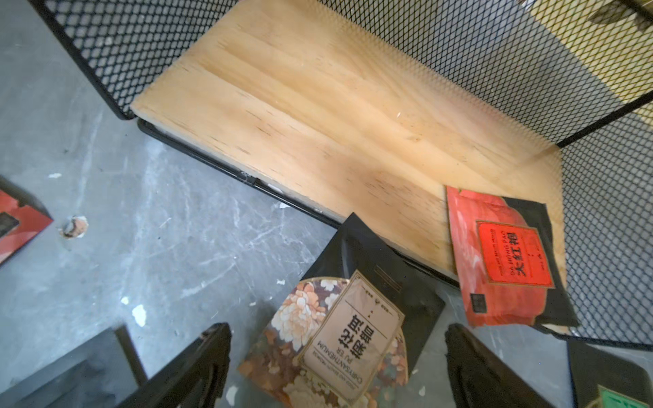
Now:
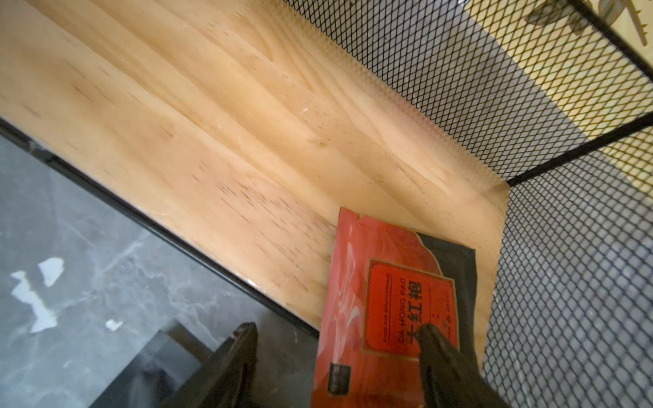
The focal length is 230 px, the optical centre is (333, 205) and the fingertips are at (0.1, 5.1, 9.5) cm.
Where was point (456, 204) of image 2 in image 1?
[522, 169]
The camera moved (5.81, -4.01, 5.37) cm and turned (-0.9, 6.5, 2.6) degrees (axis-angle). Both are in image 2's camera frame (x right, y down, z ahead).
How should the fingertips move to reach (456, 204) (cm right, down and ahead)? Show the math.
In image 1: (522, 169)
Lens distortion: small
Without the rotation = (522, 169) rotated by (0.9, -6.5, -2.6) degrees = (481, 161)
Shift in y = 161 - 204 = -43 px
Pixels from centre = 161 - 205 = -44 px
Depth = (focal length * move down - pixels from centre * move ahead) / shift = (230 * (-4.01) - (-44) * 5.37) / (-43) = (-922.3 - (-236.28)) / (-43) = -686.02 / (-43) = 16.0 cm
Right of the camera = (x - centre x) * depth / focal length = (456 - 333) * 16.0 / 230 = 8.6 cm
Down from the camera = (y - centre y) * depth / focal length = (204 - 205) * 16.0 / 230 = -0.1 cm
Offset = (right, down, depth) - fingertips = (8.6, -0.1, 16.0) - (0.1, 5.1, 9.5) = (8.5, -5.2, 6.5) cm
If I closed now, would that point be between the fingertips? no
